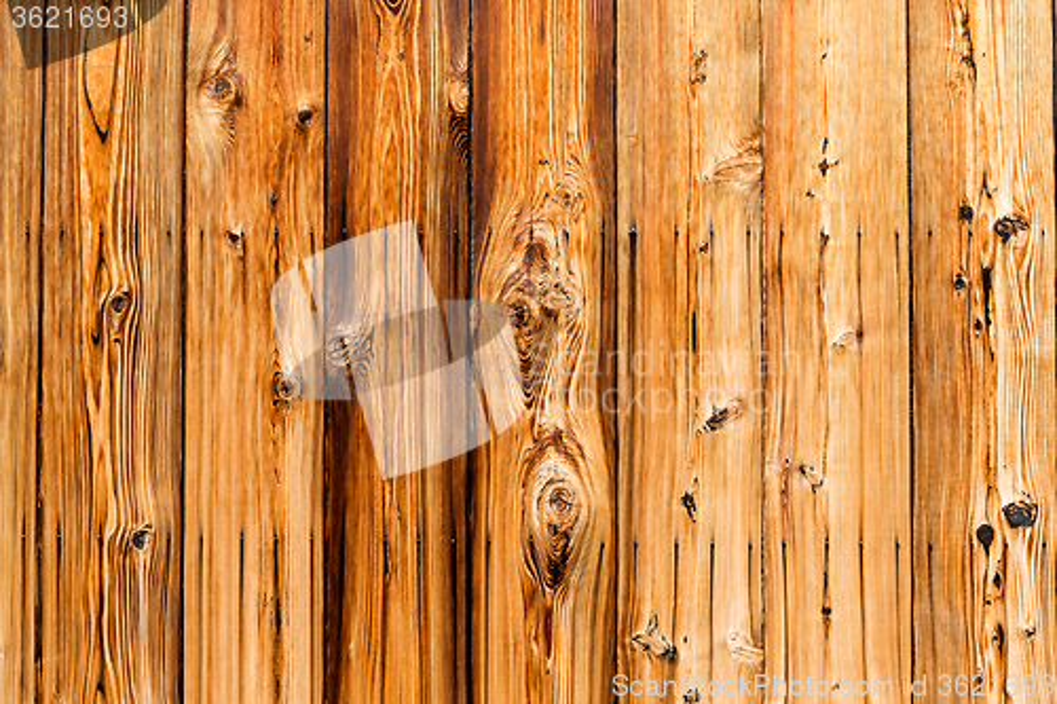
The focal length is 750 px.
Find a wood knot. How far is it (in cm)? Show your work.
Position in the image: (554, 508)
Edges: (550, 590), (554, 432)
Span in pixels = sqrt((554 - 550)^2 + (590 - 432)^2) = 158 px
True span ≈ 14.0 cm
Depth = focal length * true span / span in pixels = 750 * 14.0 / 158 = 66.5 cm
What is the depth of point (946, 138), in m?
0.663
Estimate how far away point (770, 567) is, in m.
0.660
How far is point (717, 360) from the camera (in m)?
0.662
